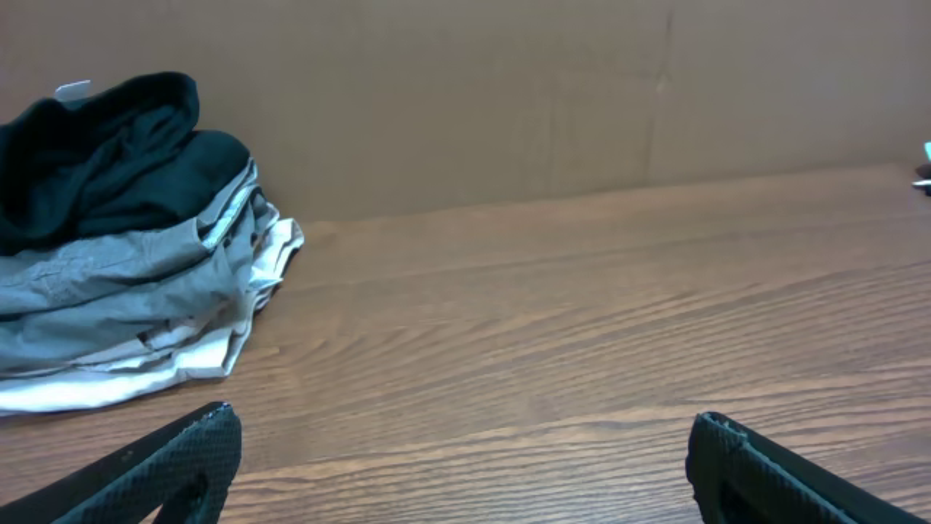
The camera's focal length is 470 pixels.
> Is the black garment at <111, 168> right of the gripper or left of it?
Left.
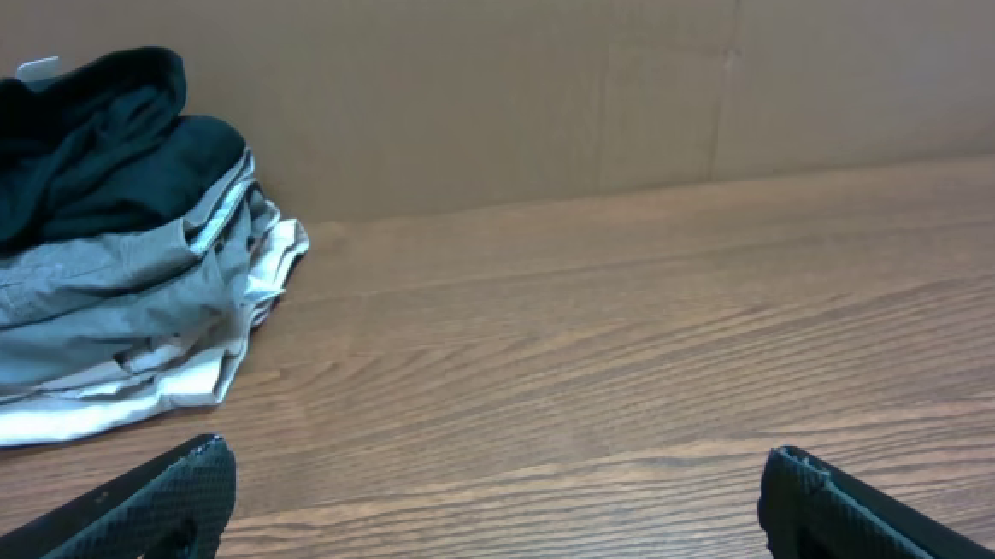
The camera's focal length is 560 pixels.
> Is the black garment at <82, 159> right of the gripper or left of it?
Left.
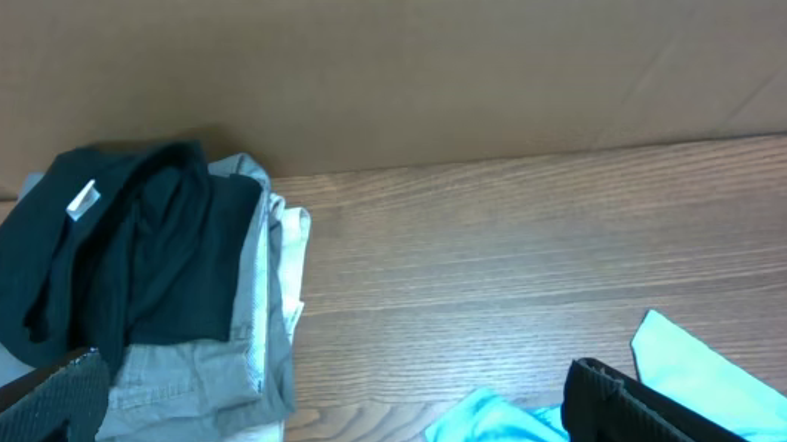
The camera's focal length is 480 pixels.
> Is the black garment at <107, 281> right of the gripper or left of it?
Left.
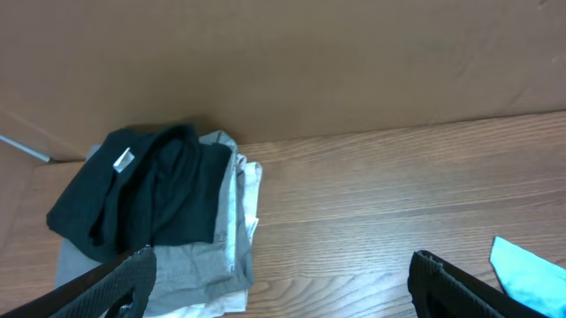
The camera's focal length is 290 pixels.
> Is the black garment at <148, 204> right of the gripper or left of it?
Left.
